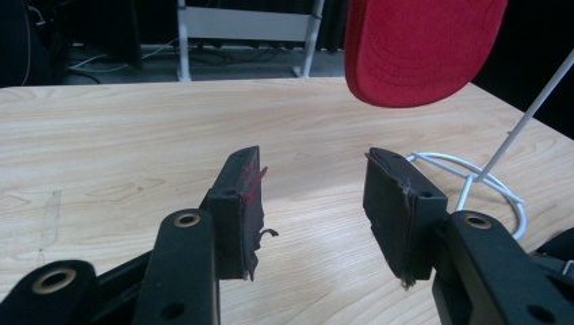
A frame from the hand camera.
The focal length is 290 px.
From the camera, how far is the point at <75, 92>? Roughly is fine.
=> 14 inches
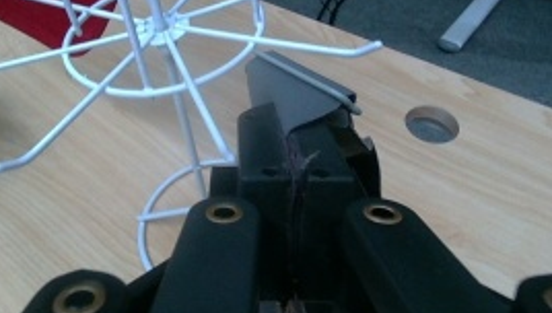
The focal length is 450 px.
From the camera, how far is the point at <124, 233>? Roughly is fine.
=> 15 inches
